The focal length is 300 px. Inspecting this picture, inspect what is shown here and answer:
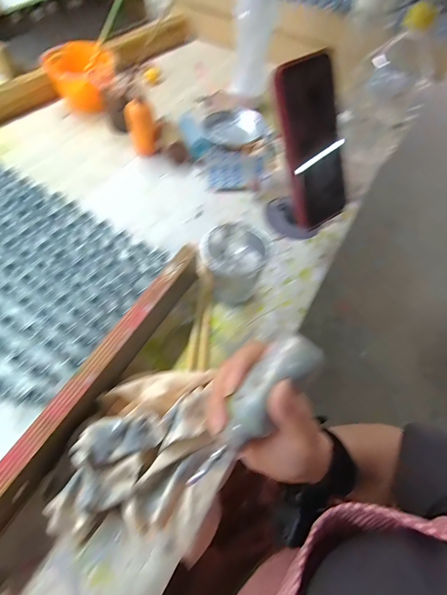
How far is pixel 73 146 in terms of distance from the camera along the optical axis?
19.42 inches

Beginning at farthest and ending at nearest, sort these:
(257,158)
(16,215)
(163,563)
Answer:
(257,158) > (16,215) > (163,563)

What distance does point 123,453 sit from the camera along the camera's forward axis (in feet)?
0.780

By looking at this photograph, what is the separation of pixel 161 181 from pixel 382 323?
5.386 ft

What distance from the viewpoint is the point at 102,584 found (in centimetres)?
21.4

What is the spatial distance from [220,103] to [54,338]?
473 mm

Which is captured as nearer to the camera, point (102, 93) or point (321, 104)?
point (321, 104)

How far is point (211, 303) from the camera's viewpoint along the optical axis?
328 mm

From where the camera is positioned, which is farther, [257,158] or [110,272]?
[257,158]

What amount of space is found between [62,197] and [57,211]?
0.024 metres

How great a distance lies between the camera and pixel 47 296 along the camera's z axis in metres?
0.300

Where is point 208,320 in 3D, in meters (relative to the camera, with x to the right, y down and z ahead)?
(-0.016, 0.026, 0.324)

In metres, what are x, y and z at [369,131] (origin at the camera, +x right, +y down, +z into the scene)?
(0.208, -0.237, 0.424)

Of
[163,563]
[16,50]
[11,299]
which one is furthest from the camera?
[16,50]

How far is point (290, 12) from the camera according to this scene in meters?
0.595

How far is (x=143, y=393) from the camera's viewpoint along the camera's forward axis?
0.256 m

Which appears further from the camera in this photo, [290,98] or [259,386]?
[290,98]

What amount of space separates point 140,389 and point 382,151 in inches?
18.28

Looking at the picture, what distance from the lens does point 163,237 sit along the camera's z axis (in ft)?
1.316

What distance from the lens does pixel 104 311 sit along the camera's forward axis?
0.294 m

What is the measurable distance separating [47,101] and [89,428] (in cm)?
52.2

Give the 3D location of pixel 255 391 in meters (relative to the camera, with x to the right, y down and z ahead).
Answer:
(0.021, 0.061, 0.192)

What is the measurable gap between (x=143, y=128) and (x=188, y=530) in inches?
18.75
